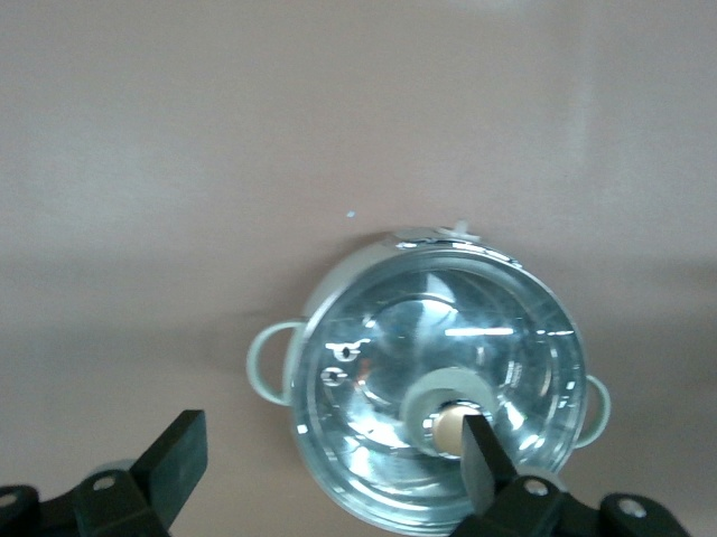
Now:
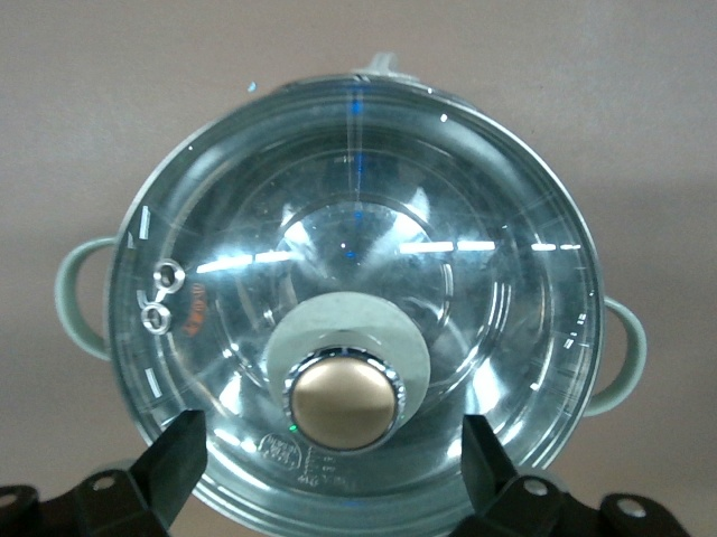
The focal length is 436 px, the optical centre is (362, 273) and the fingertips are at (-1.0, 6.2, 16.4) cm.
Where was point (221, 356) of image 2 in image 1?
[360, 398]
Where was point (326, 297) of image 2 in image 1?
[442, 370]
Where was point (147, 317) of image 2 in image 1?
[327, 376]
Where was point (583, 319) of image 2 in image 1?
[573, 384]
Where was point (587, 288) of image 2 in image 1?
[576, 363]
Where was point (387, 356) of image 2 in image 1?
[481, 404]
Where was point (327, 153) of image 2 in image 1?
[411, 274]
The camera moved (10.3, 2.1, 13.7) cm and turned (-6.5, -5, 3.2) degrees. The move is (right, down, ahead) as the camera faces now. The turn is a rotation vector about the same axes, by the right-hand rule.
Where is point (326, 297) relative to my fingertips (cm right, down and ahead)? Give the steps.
In image 1: (442, 370)
Lens distortion: small
With the camera's turn undone = (442, 370) rotated by (6.5, 5, -3.2) degrees = (484, 315)
Disparity in x = 484 - 326 = 158 px
Pixels from centre = 484 - 362 = 122 px
Depth = (focal length × move right - pixels from centre × move ahead) / disparity = (436 × 10.3 - 122 × 13.7) / 158 = (4490.8 - 1671.4) / 158 = 2819.4 / 158 = 17.8 cm
Right of the camera = (x - centre x) × depth / focal length = (326 - 362) × 17.8 / 436 = -1.5 cm
Down from the camera = (y - centre y) × depth / focal length = (297 - 273) × 17.8 / 436 = 1.0 cm
Offset = (right, down, depth) - fingertips = (-1.5, 1.0, 17.8) - (-1.0, 6.2, 16.4) = (-0.5, -5.2, 1.4) cm
If I closed now, would that point be between the fingertips? no
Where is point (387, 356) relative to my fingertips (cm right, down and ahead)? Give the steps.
In image 1: (481, 404)
Lens distortion: small
With the camera's turn undone = (481, 404) rotated by (6.5, 5, -3.2) degrees = (525, 347)
Disparity in x = 525 - 387 = 138 px
Pixels from centre = 525 - 362 = 163 px
Depth = (focal length × move right - pixels from centre × move ahead) / disparity = (436 × 10.3 - 163 × 13.7) / 138 = (4490.8 - 2233.1) / 138 = 2257.7 / 138 = 16.4 cm
Right of the camera = (x - centre x) × depth / focal length = (387 - 362) × 16.4 / 436 = 0.9 cm
Down from the camera = (y - centre y) × depth / focal length = (356 - 273) × 16.4 / 436 = 3.1 cm
Offset = (right, down, depth) - fingertips = (0.9, 3.1, 16.4) - (-1.0, 6.2, 16.4) = (1.9, -3.1, 0.0) cm
If I closed now, would that point be between the fingertips? no
